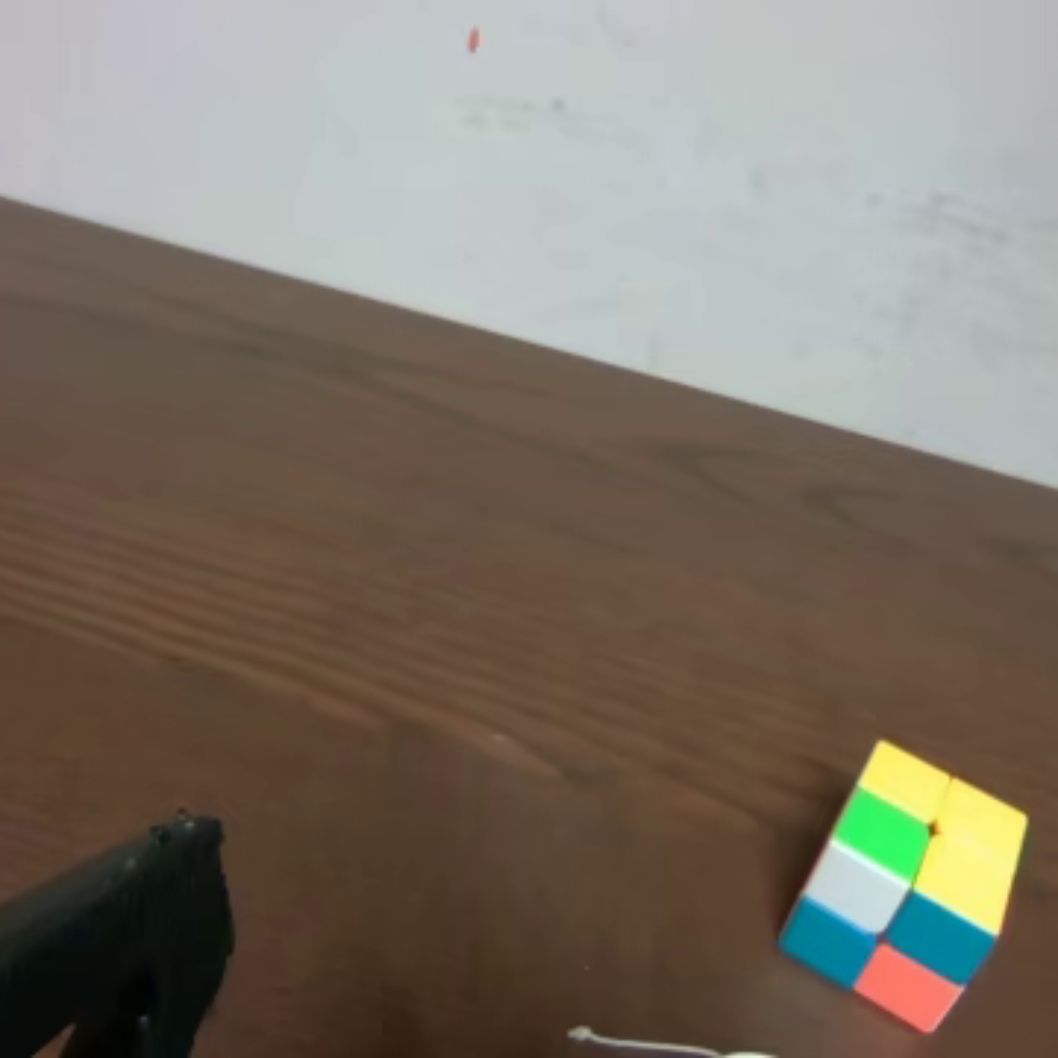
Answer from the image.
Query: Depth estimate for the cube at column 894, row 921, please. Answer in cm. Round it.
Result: about 26 centimetres
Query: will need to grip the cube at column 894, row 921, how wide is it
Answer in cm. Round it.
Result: about 5 centimetres
